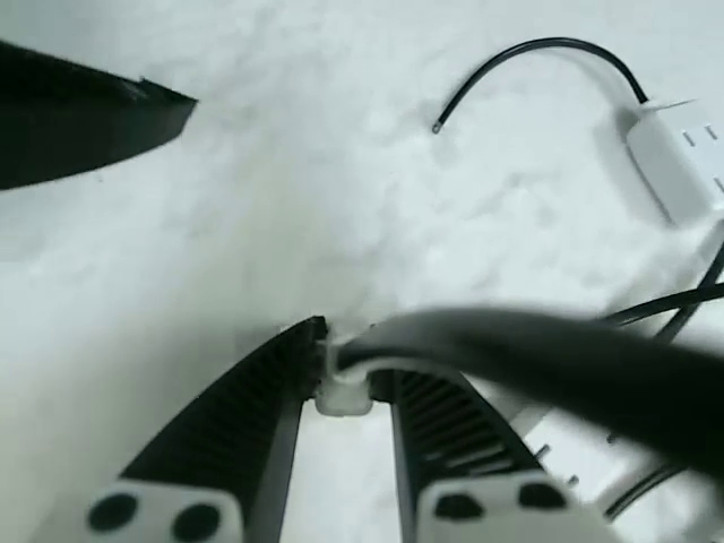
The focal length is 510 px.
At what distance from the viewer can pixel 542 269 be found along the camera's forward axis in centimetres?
19.9

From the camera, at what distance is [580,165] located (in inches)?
8.68

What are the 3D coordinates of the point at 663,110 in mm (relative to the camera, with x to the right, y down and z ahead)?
(122, -61, 204)

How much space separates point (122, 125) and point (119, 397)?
101 millimetres

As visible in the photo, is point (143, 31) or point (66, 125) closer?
point (66, 125)

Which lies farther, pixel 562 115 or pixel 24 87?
pixel 562 115

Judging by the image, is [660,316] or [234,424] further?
[660,316]

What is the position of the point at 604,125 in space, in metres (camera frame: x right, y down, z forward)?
(0.111, -0.062, 0.231)

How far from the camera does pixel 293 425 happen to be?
11.5cm

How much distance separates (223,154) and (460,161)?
0.324 ft

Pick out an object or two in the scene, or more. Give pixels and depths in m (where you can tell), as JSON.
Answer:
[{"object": "small white plug", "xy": [343, 394], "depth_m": 0.125}, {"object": "white outlet socket", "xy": [675, 170], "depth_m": 0.200}, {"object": "thick black cable", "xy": [542, 354]}]

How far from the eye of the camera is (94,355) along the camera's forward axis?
17.5 centimetres

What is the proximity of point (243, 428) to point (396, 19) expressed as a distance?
216 mm

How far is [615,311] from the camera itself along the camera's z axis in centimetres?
19.6

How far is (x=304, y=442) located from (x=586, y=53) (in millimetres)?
218

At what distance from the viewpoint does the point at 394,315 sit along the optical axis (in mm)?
189

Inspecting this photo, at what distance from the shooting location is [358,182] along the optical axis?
0.689 ft

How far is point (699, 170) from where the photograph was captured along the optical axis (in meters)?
0.196
